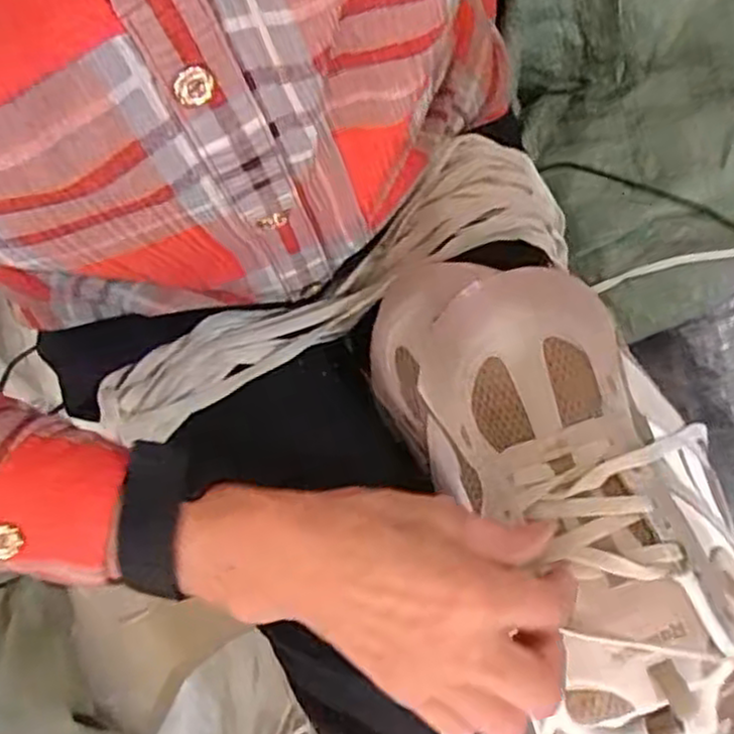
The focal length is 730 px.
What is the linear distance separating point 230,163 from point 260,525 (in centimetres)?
13.2

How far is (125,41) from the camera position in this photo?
0.692 feet

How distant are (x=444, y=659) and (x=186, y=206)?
0.19 meters

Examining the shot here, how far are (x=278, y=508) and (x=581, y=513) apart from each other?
143 millimetres

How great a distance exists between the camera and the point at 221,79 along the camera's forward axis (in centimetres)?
22.8

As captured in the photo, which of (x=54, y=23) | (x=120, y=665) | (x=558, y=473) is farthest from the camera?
(x=120, y=665)

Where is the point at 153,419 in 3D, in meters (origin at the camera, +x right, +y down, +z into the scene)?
(-0.116, 0.029, 0.399)

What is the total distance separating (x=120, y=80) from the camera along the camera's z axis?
21.6cm

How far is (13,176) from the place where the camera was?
0.22m

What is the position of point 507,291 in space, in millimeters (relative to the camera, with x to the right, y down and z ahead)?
(65, -35, 341)

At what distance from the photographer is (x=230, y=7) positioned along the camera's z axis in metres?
0.21

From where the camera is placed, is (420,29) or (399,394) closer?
(420,29)

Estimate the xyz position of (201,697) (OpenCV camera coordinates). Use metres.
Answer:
(-0.163, 0.324, 0.719)

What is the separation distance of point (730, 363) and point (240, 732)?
59.1 centimetres

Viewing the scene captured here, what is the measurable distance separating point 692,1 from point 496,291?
22.07 inches

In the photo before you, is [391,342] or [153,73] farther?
[391,342]

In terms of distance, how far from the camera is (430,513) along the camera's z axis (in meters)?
0.29

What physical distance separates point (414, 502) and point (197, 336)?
0.561ft

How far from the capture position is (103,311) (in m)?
0.39

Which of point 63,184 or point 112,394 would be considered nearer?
point 63,184

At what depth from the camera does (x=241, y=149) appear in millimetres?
244

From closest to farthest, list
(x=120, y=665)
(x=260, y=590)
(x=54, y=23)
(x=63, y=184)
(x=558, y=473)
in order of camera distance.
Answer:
1. (x=54, y=23)
2. (x=63, y=184)
3. (x=260, y=590)
4. (x=558, y=473)
5. (x=120, y=665)

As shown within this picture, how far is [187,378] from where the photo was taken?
39.7cm
